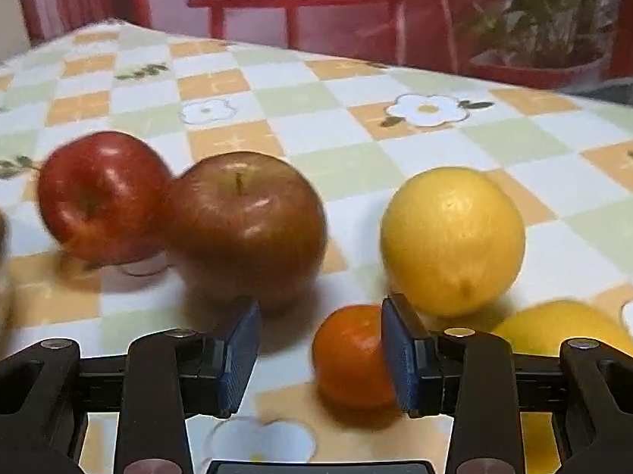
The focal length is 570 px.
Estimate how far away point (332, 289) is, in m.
0.24
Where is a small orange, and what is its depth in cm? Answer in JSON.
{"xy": [348, 361], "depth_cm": 17.3}
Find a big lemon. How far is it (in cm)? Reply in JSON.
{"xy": [453, 235], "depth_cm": 19.1}
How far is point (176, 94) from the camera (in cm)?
43.2
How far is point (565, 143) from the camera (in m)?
0.34
